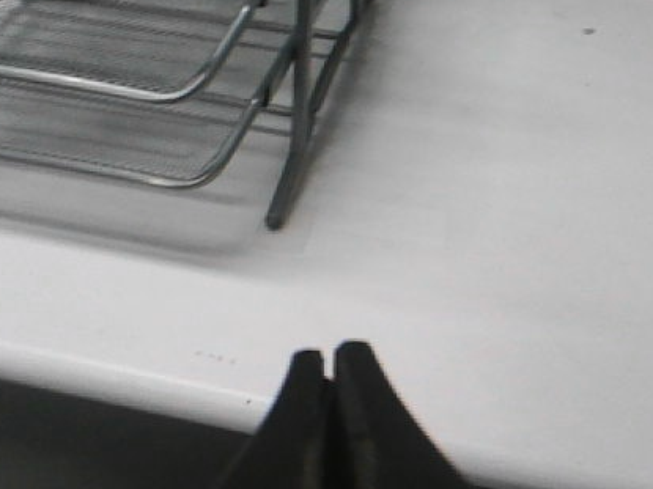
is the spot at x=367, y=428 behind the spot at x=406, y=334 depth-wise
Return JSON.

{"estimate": false}

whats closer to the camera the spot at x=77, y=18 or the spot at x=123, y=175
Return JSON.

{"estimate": "spot at x=123, y=175"}

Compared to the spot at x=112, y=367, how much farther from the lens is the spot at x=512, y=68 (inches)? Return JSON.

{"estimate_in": 7.5}

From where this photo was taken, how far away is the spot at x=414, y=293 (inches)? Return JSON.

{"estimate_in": 16.4}

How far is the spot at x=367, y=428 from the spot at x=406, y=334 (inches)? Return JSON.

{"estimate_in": 12.3}

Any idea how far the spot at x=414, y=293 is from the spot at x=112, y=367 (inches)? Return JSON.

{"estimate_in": 6.3}

